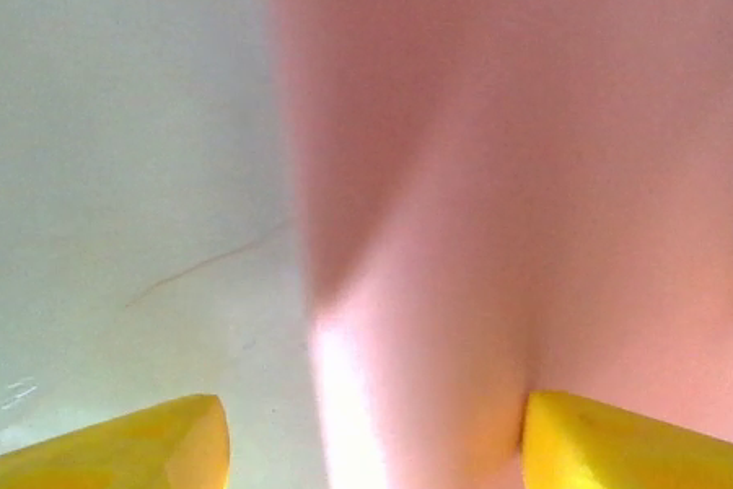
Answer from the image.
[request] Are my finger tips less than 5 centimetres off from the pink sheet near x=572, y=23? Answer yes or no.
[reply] no
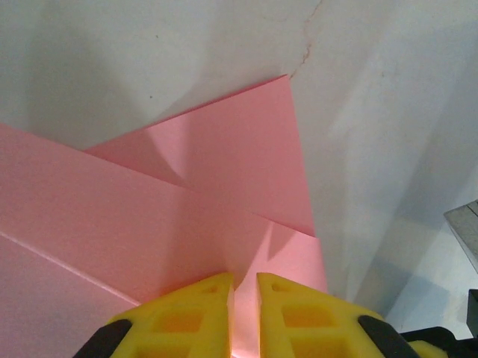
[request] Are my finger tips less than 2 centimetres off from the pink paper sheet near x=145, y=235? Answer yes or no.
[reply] no
